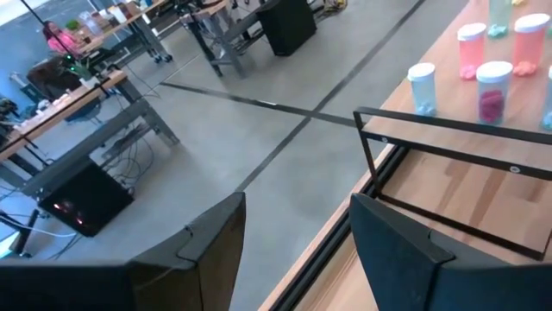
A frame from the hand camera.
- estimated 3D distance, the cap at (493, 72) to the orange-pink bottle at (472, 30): 0.092 m.
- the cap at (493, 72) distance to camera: 0.251 m.
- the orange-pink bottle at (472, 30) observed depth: 0.312 m.
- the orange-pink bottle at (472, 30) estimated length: 0.064 m.
